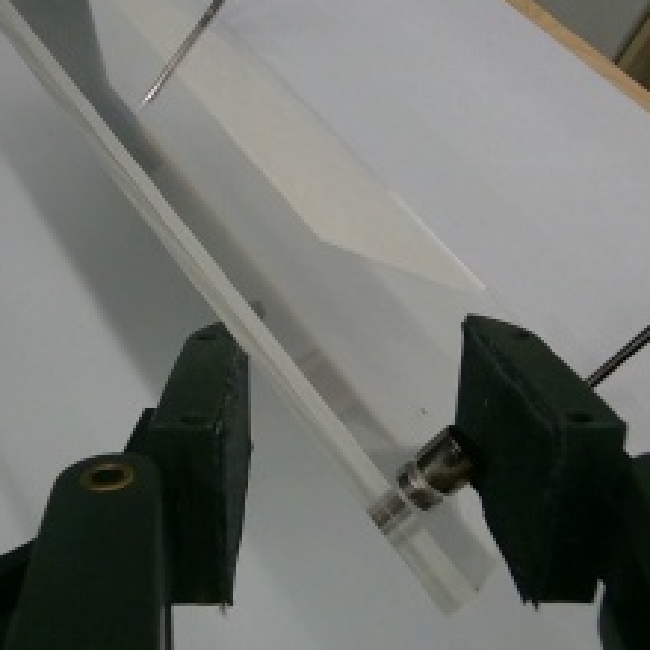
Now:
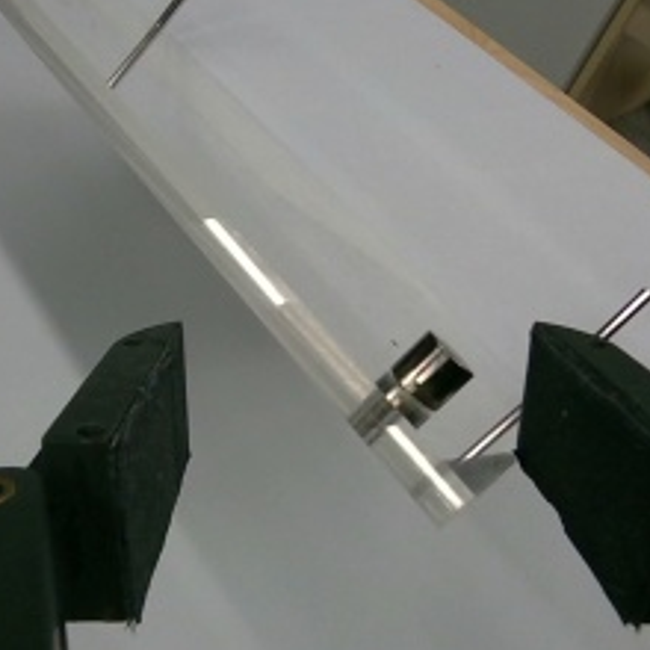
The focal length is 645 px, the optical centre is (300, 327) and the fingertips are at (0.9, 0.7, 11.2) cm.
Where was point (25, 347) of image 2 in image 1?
[83, 342]
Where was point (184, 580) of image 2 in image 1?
[253, 572]
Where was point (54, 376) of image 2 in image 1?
[113, 372]
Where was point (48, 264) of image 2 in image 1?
[102, 259]
